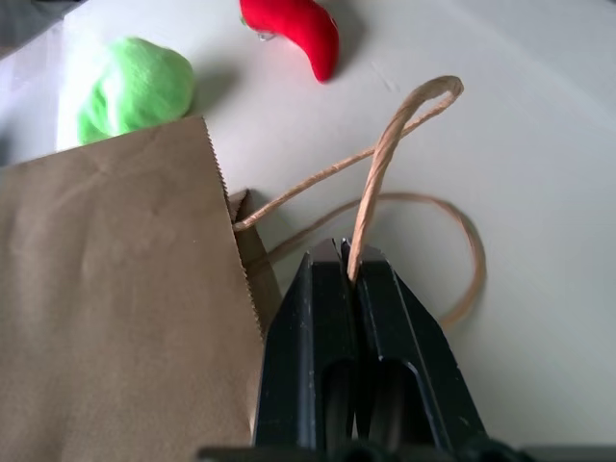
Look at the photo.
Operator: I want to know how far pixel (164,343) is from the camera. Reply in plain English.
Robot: 0.104 metres from the camera.
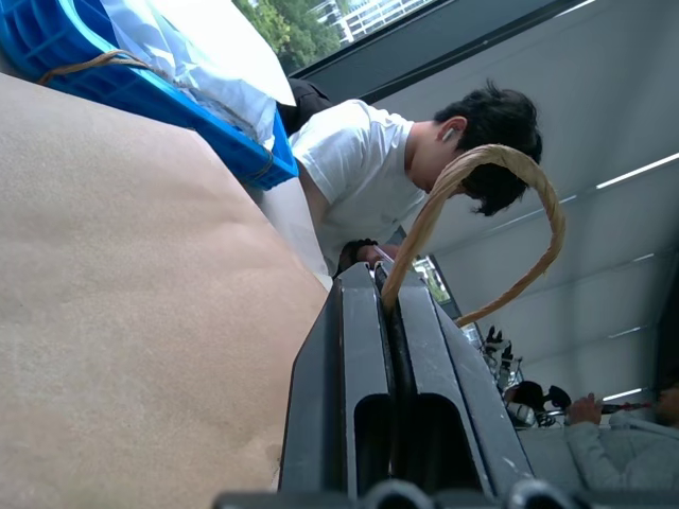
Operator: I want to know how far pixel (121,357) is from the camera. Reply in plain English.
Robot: 0.116 metres from the camera.
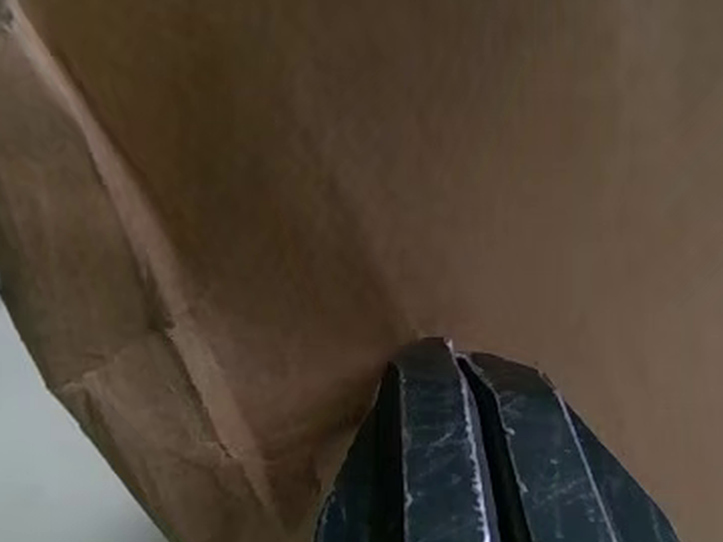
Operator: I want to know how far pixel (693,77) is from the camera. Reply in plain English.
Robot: 0.102 metres from the camera.
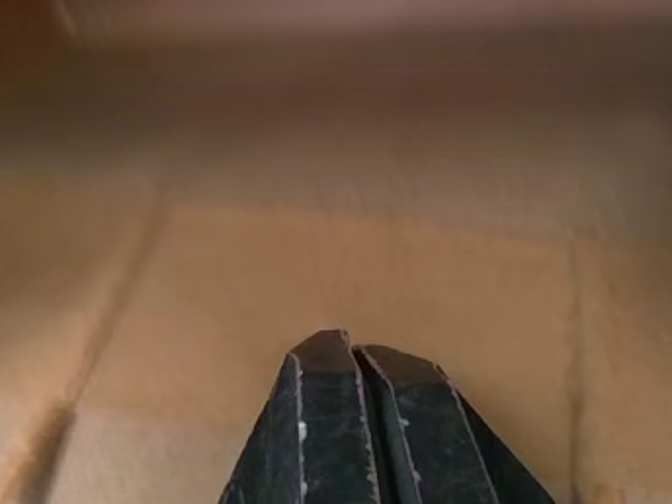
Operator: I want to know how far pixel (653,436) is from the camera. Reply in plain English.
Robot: 0.096 metres from the camera.
